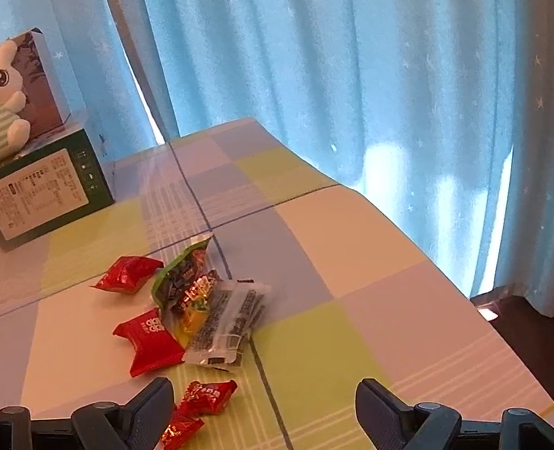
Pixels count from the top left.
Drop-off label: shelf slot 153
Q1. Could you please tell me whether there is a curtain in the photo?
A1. Yes, a light blue curtain hangs behind the table.

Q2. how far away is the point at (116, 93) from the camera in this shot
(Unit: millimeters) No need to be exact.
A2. About 761 mm

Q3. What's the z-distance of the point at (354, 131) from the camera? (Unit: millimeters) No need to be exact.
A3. About 899 mm

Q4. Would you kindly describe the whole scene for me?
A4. Several small wrapped packets, mostly red, lie on a table with a pastel patchwork pattern. A box and part of a pale plush-like figure are at the left, and blue fabric hangs behind. Two dark gripper fingers show at the bottom edge.

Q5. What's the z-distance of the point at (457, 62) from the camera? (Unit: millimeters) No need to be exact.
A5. About 787 mm

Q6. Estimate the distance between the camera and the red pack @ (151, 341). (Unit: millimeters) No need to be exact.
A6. About 308 mm

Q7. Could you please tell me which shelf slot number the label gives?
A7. Shelf slot 153.

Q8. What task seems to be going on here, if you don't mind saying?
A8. A gripper seems to be getting ready to pick up small packets from a table.

